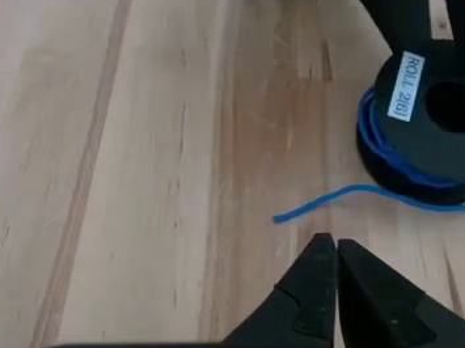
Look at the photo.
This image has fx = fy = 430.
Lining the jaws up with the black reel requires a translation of 5.7cm to the right and 1.9cm up.
